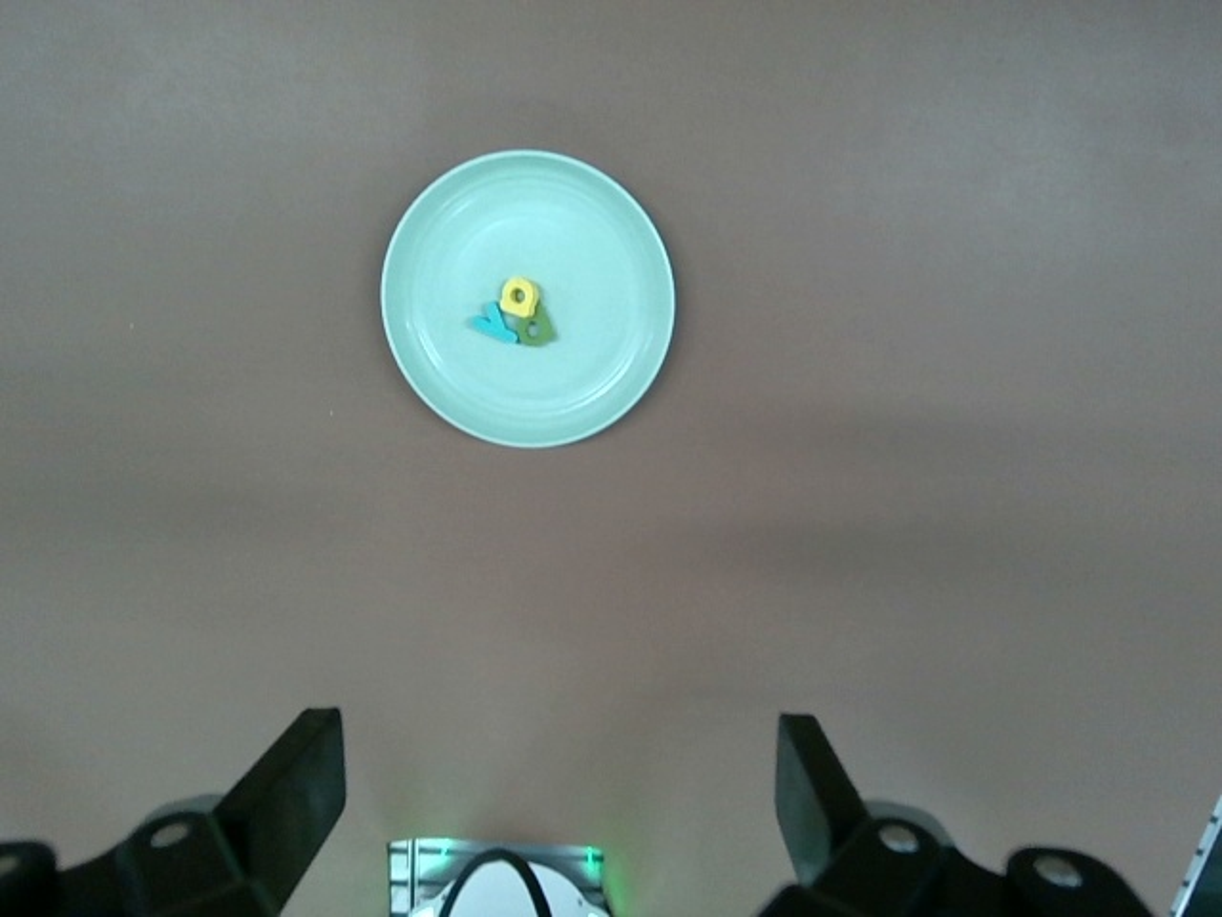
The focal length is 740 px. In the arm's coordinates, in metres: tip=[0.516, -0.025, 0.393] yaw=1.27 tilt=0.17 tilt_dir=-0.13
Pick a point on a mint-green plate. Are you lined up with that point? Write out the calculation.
Mint-green plate: pixel (531, 214)
Where the gripper would land: (579, 395)
Offset right in the image ≈ -0.029 m
Offset up in the image ≈ 0.125 m
Image right, in the arm's axes = (cos(yaw), sin(yaw)) = (cos(1.27), sin(1.27)) = (0.296, 0.955)
Image up, in the arm's axes = (-sin(yaw), cos(yaw)) = (-0.955, 0.296)
Move = offset right × image right + offset up × image up = -0.029 × (0.296, 0.955) + 0.125 × (-0.955, 0.296) = (-0.128, 0.009) m
Target = tip + move = (0.516, -0.025) + (-0.128, 0.009) = (0.388, -0.016) m
Length of the move = √((-0.128)² + 0.009²) = 0.128 m
Lined up (within 0.02 m)? 0.128 ≥ 0.02, so no
